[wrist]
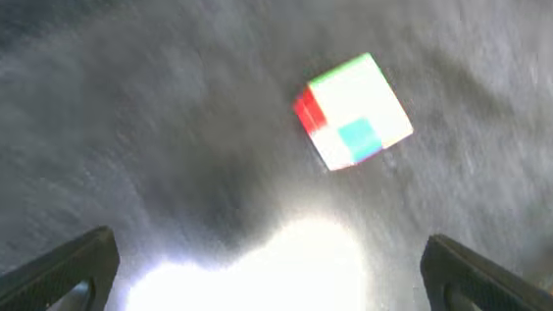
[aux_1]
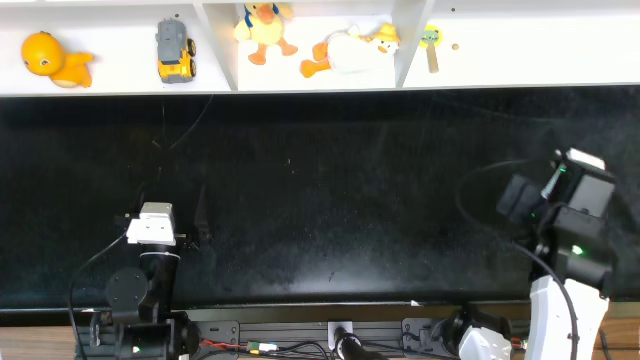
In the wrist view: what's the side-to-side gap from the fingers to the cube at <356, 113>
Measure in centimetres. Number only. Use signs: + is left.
-5.4
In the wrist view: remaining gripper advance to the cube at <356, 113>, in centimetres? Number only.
12.2
